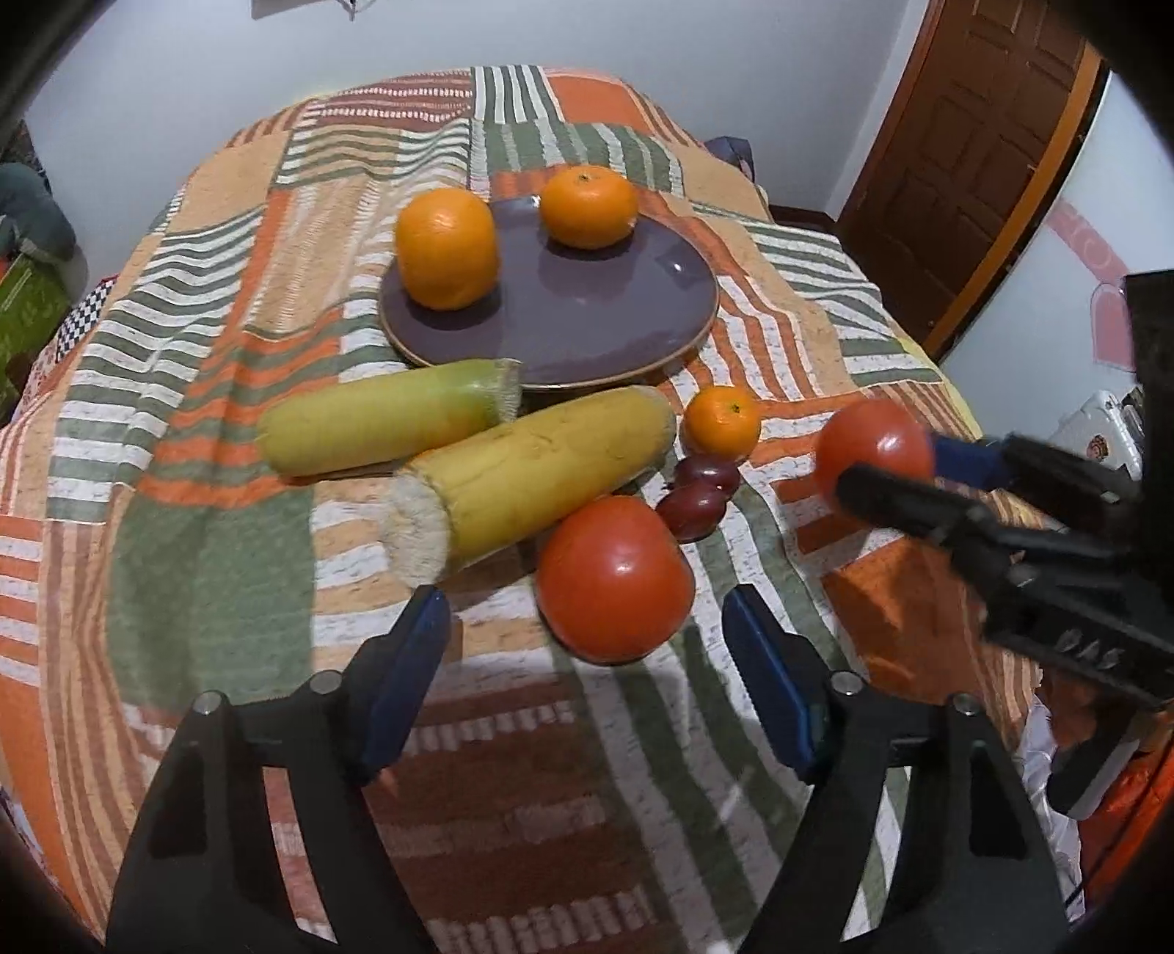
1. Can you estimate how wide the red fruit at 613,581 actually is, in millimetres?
45 mm.
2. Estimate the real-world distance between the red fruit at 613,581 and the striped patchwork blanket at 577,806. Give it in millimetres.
71 mm.
